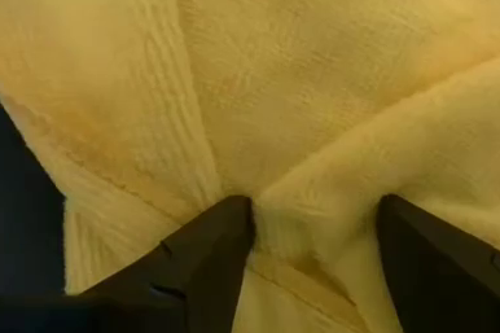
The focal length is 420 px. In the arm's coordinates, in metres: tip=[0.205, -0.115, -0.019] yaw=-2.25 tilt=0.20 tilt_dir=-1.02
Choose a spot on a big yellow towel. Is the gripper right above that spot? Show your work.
Big yellow towel: at (315, 56)
Where the gripper would land: (317, 209)
Offset right in the picture ≈ -0.002 m
Offset up in the picture ≈ 0.039 m
Picture right, in the arm's axes = (cos(yaw), sin(yaw)) = (cos(-2.25), sin(-2.25)) = (-0.628, -0.778)
Picture up, in the arm's axes = (-sin(yaw), cos(yaw)) = (0.778, -0.628)
Move = offset right * picture right + offset up * picture up = -0.002 * (-0.628, -0.778) + 0.039 * (0.778, -0.628) = (0.032, -0.023) m
Target = tip + move = (0.205, -0.115) + (0.032, -0.023) = (0.237, -0.138) m
Distance to move = sqrt(0.032^2 + (-0.023)^2) = 0.039 m
Lined up (within 0.02 m)? 0.039 >= 0.02, so no
